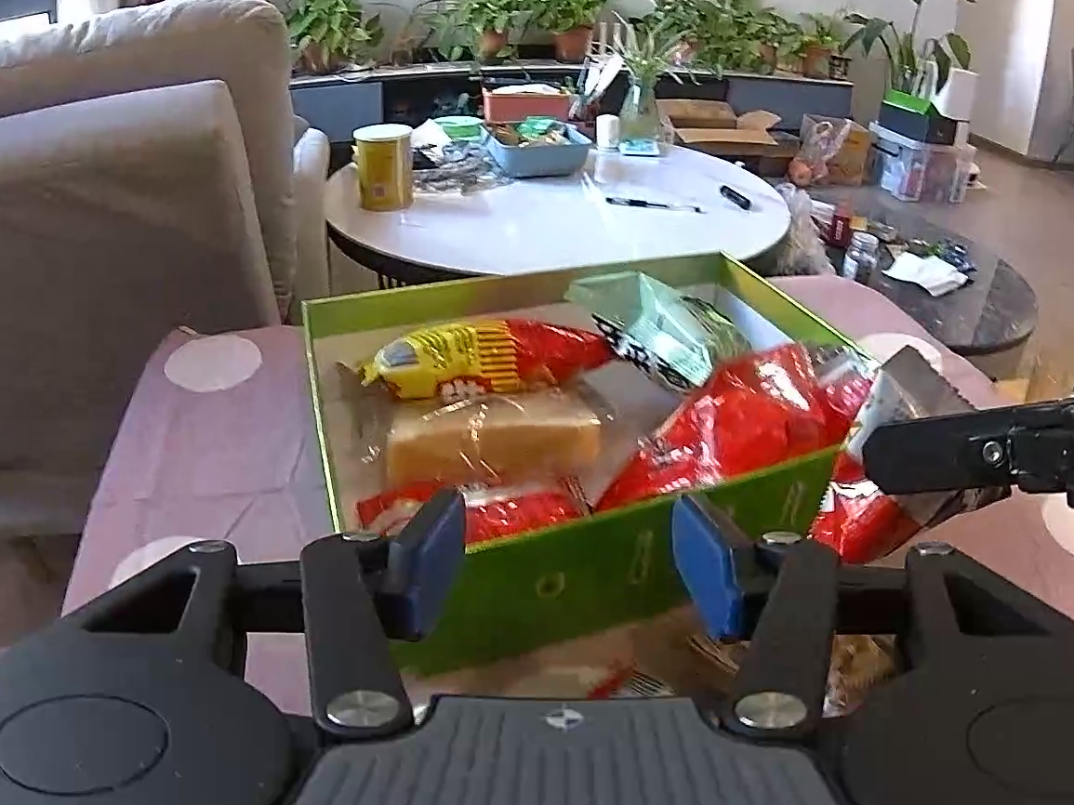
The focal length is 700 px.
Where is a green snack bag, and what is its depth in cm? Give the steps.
Position in the image: (675, 336)
Edge pixels: (629, 361), (678, 292)
Apparent size = sqrt((678 - 629)^2 + (361 - 292)^2) = 85 px
True size: about 4.1 cm
Distance = focal length * true size / apparent size = 700 * 4.1 / 85 = 33.8 cm
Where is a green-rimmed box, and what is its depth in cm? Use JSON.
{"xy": [592, 574], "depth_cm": 24.8}
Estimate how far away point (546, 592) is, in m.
0.24
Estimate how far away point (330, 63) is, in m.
2.12
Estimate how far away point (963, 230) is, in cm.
241.8
